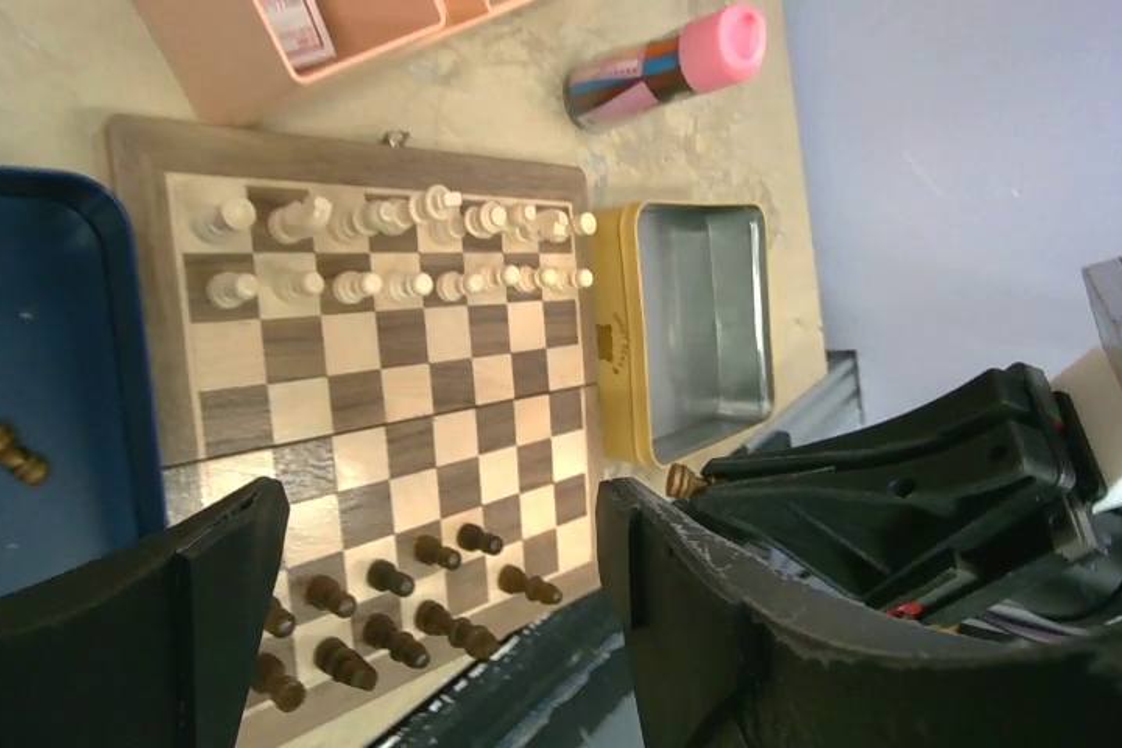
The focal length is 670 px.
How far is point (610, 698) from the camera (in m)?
0.505
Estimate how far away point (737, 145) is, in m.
0.622
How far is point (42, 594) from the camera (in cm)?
8.2
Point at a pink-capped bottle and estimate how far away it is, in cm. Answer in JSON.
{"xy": [706, 58], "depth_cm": 38.3}
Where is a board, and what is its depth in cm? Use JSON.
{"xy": [413, 405], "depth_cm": 35.9}
